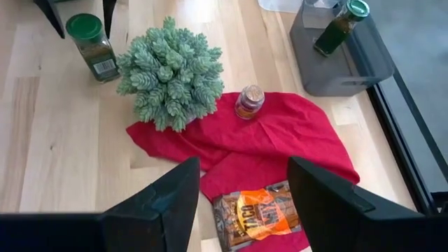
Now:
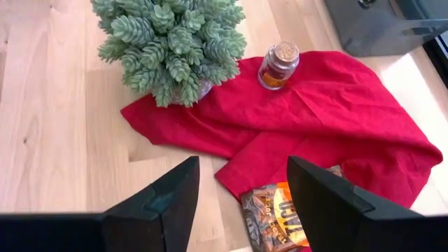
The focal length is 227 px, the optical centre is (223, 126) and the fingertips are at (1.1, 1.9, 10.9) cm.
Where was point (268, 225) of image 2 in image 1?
[231, 222]
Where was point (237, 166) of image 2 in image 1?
[212, 177]
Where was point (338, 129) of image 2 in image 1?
[287, 153]
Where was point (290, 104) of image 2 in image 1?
[255, 133]
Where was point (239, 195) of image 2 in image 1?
[212, 198]
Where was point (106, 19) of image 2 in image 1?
[125, 68]
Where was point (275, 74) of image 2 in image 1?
[246, 108]
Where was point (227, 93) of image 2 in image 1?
[210, 120]
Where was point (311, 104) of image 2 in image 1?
[271, 134]
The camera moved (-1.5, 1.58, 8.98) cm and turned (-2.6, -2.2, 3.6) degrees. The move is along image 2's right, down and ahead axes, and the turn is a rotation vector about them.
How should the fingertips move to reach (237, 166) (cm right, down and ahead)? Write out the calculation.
Match in image 1: (212, 177)
Lens distortion: small
Without the rotation = (212, 177) rotated by (2.6, 2.2, -3.6) degrees = (224, 167)
Parallax in x = 224 − 237 = -13 px
Pixels from centre = 224 − 223 = 1 px
Depth = (focal length × move right − pixels from centre × move ahead) ÷ parallax = (227 × (-1.5) − 1 × 8.98) ÷ (-13) = (-340.5 − 8.98) ÷ (-13) = -349.48 ÷ (-13) = 26.9 cm
Right of the camera = (x − centre x) × depth ÷ focal length = (237 − 223) × 26.9 ÷ 227 = 1.7 cm
Down from the camera = (y − centre y) × depth ÷ focal length = (166 − 126) × 26.9 ÷ 227 = 4.7 cm
Offset = (right, down, depth) − fingertips = (1.7, 4.7, 26.9) − (1.1, 1.9, 10.9) = (0.6, 2.8, 16.0) cm
Would the fingertips close on that exact spot? no
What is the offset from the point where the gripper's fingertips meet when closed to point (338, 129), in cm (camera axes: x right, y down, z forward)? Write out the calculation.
Match in image 1: (287, 153)
Lens distortion: small
Without the rotation = (287, 153) rotated by (2.6, 2.2, -3.6) degrees = (298, 138)
Parallax in x = 298 − 338 = -40 px
Pixels from centre = 298 − 223 = 75 px
Depth = (focal length × move right − pixels from centre × move ahead) ÷ parallax = (227 × (-1.5) − 75 × 8.98) ÷ (-40) = (-340.5 − 673.5) ÷ (-40) = -1014 ÷ (-40) = 25.4 cm
Right of the camera = (x − centre x) × depth ÷ focal length = (338 − 223) × 25.4 ÷ 227 = 12.9 cm
Down from the camera = (y − centre y) × depth ÷ focal length = (129 − 126) × 25.4 ÷ 227 = 0.3 cm
Offset = (right, down, depth) − fingertips = (12.9, 0.3, 25.4) − (1.1, 1.9, 10.9) = (11.8, -1.6, 14.5) cm
Would the fingertips close on that exact spot? no
